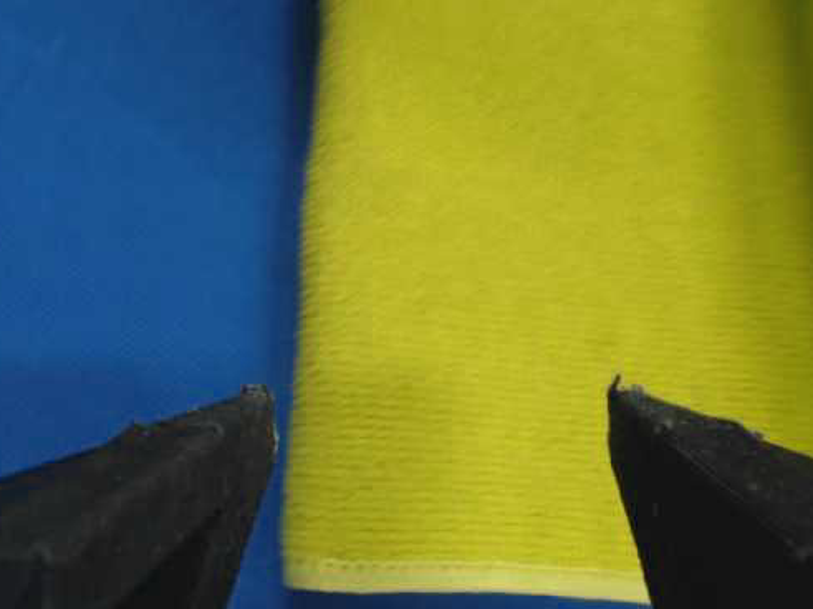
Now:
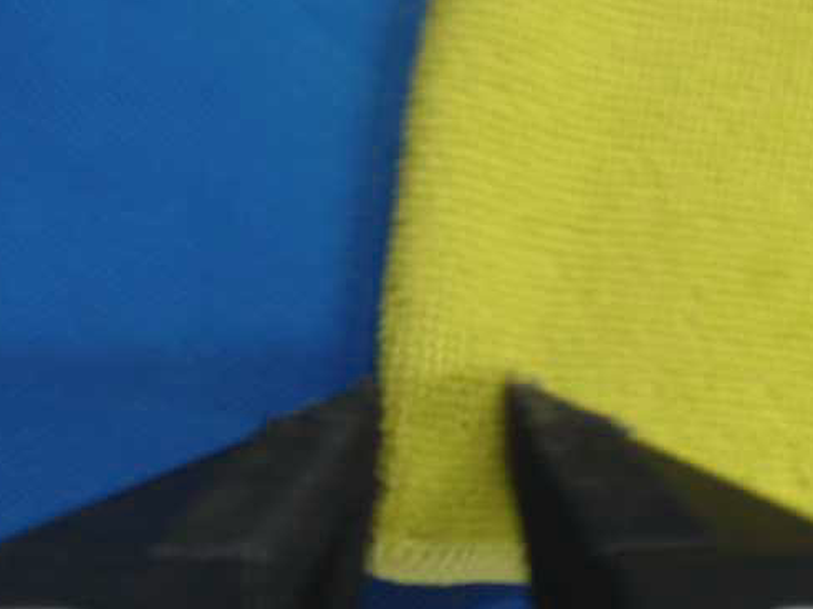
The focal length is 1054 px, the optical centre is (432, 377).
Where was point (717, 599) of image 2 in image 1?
on the gripper
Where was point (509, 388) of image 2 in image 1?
moved
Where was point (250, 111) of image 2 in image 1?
[171, 244]
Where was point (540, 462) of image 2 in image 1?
on the gripper
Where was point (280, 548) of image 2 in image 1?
on the gripper
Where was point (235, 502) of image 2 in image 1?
on the gripper
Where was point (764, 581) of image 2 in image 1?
on the gripper
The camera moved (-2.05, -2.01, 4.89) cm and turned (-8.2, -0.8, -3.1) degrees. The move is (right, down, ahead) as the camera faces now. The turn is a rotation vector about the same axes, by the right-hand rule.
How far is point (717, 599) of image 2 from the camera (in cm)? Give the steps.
Same point in image 1: it moves with the camera, so can't triangulate
Depth by eye ~ 7.8 cm
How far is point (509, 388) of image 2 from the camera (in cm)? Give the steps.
Same point in image 1: it moved, so can't triangulate
Depth by eye ~ 15.4 cm
